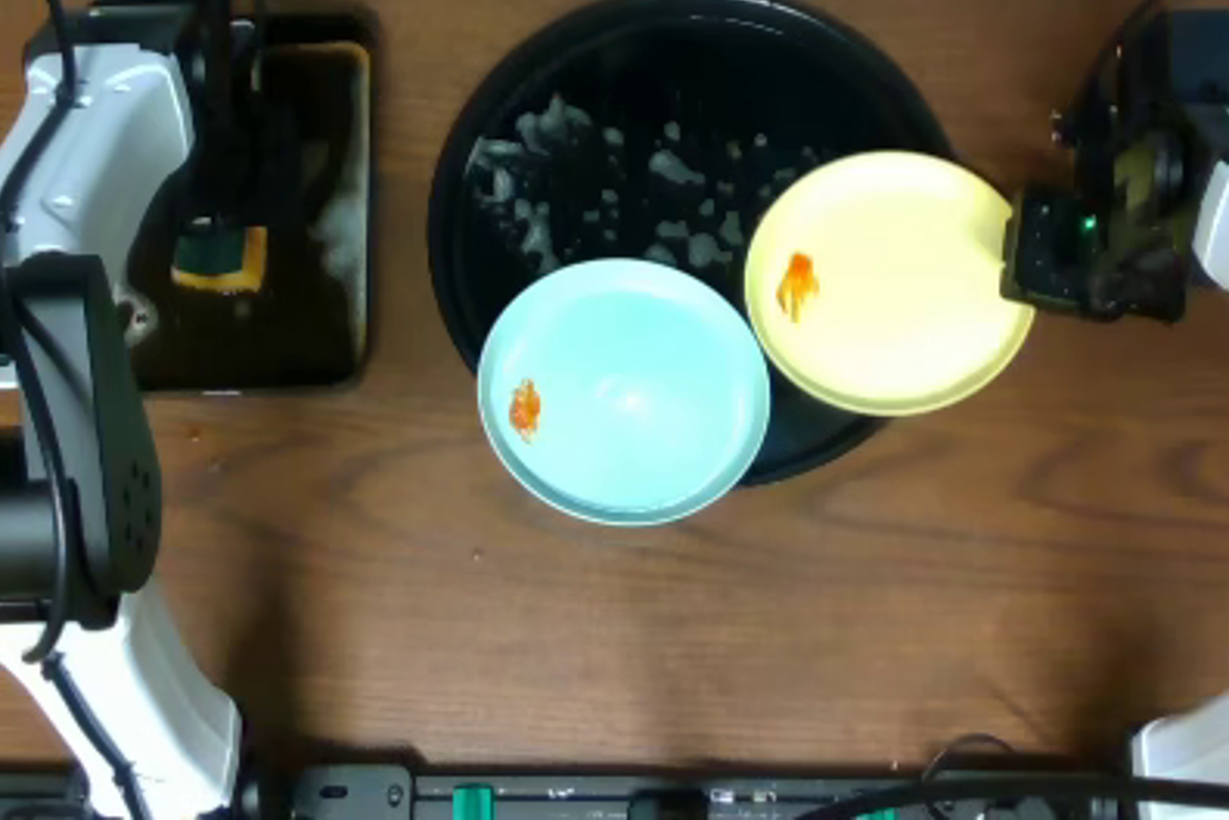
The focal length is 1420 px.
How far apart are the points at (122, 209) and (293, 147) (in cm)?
26.4
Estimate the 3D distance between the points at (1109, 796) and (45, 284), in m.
0.556
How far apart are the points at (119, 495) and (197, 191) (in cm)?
31.7
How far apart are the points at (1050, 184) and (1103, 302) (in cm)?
7.3
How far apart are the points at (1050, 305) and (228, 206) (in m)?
0.482
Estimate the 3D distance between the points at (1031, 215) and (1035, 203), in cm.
0.8
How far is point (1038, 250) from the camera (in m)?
0.800
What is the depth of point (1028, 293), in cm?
80.1
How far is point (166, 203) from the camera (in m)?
0.839
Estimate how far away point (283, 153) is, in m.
0.846
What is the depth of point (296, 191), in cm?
84.1
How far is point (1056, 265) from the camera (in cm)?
79.9
